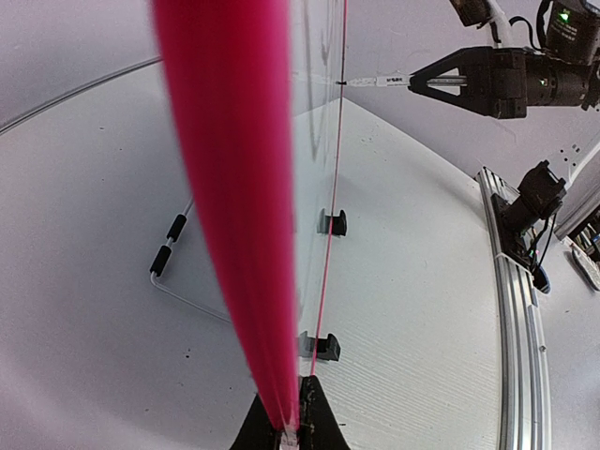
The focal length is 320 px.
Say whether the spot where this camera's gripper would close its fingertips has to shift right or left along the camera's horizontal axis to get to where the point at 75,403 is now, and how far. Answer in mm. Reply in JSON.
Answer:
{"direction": "left", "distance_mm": 153}

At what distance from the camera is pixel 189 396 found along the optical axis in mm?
202

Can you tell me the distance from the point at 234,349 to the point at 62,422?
5.88 inches

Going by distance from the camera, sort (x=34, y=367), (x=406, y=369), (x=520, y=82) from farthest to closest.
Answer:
(x=406, y=369), (x=520, y=82), (x=34, y=367)

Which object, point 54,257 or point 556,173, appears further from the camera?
point 556,173

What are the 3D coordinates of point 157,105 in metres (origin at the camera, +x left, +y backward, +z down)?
(0.196, -0.417, -0.166)

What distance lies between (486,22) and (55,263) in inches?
17.54

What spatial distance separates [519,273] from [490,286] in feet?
0.33

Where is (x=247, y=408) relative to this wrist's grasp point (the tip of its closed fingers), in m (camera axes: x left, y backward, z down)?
(0.034, -0.117, 0.091)

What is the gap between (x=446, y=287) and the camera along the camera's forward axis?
0.37m

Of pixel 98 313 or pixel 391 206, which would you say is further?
pixel 391 206

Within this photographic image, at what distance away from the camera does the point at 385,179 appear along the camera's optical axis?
49.0 cm

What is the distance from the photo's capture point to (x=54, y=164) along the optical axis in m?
0.29

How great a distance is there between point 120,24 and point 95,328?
48.7 cm

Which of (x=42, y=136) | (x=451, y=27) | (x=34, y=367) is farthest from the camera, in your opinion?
(x=451, y=27)

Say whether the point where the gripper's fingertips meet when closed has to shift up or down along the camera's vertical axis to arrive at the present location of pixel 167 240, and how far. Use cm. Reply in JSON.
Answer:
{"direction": "up", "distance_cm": 3.2}

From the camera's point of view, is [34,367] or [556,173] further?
[556,173]

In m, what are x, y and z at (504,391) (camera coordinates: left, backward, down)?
(-0.259, -0.290, 0.209)

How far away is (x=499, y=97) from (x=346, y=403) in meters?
0.29

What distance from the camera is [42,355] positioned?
0.569 ft

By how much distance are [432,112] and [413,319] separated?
52.0cm

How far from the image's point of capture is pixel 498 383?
29.6 cm

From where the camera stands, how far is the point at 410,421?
23.9 cm

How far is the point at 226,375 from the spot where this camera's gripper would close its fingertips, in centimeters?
15.5

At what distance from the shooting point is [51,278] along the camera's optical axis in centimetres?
21.3

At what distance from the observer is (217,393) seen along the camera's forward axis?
211 millimetres

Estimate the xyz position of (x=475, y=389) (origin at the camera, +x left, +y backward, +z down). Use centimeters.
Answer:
(-20.6, -28.2, 19.1)
